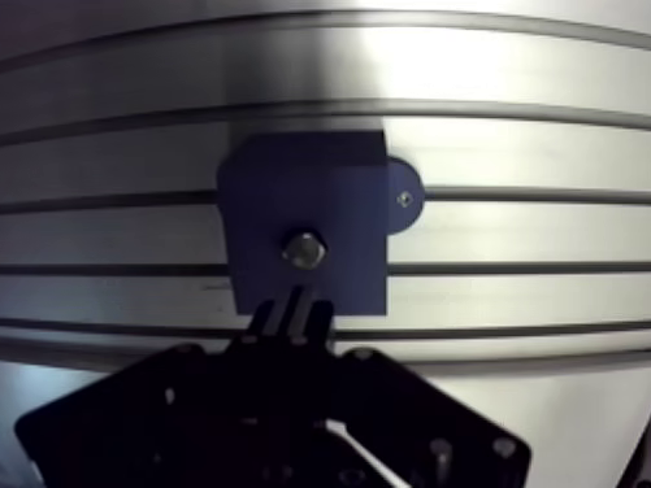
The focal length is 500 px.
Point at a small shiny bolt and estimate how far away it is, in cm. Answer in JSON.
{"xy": [304, 251], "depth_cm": 21.8}
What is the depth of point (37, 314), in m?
0.32
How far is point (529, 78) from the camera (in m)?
0.26
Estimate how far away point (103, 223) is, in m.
0.29
